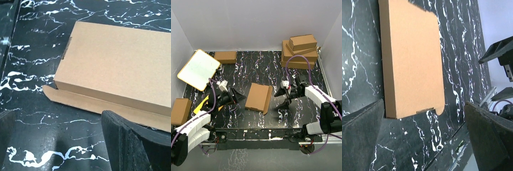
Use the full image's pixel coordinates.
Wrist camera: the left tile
forward reach from the gripper tips to the box at x=127, y=67 (m) = 0.102
the box at x=127, y=67 horizontal side vs hand = right
